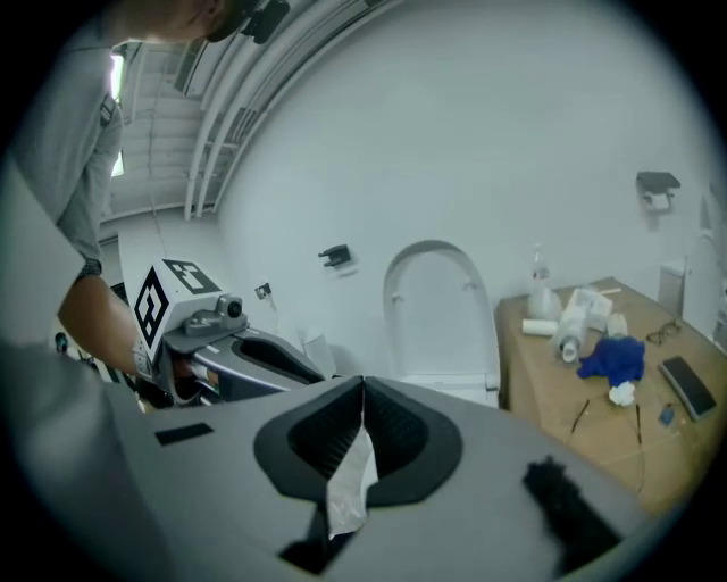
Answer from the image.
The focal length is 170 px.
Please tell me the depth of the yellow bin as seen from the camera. I can't see the yellow bin here.
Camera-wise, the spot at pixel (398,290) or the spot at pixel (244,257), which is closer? The spot at pixel (398,290) is closer.
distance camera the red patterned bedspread I can't answer that: there isn't a red patterned bedspread in the photo.
